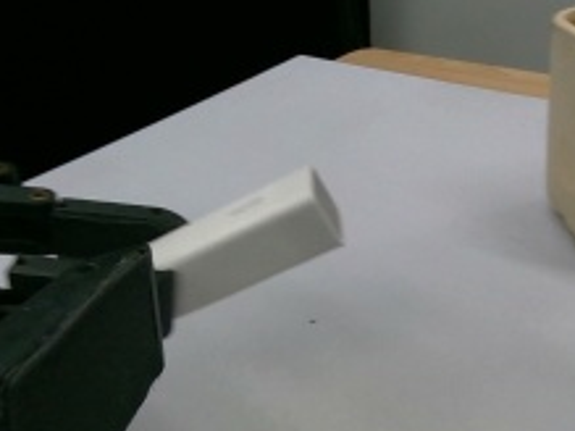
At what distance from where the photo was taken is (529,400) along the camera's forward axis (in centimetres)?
21.4

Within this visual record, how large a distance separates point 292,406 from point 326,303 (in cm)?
6.4

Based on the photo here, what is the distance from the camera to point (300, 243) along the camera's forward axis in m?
0.152

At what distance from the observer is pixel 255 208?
0.155m

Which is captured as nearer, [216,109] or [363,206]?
[363,206]

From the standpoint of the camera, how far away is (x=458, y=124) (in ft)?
1.406

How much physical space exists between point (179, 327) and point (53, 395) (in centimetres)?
24.0

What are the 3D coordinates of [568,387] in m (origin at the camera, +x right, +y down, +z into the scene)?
(0.113, 0.069, 0.215)

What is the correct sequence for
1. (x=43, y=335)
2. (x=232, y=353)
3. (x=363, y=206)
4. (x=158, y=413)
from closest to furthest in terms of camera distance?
(x=43, y=335) → (x=158, y=413) → (x=232, y=353) → (x=363, y=206)

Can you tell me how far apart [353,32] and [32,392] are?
1.585 meters

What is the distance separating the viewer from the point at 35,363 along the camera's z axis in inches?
2.57

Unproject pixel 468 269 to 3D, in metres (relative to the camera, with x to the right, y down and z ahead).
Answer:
(0.095, 0.028, 0.288)

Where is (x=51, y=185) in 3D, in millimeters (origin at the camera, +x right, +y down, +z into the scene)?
(-187, -24, 488)

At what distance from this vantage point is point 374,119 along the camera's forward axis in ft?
1.541

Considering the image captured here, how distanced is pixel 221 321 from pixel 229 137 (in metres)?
0.230

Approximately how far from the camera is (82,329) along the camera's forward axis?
7.4 centimetres

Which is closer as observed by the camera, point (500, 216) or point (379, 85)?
point (500, 216)

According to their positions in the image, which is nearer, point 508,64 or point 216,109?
point 216,109

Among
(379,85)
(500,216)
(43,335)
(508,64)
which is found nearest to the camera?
(43,335)

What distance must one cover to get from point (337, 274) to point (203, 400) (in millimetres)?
96

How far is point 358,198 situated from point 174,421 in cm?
18.2

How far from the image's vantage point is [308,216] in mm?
148

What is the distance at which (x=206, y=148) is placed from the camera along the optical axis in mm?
488
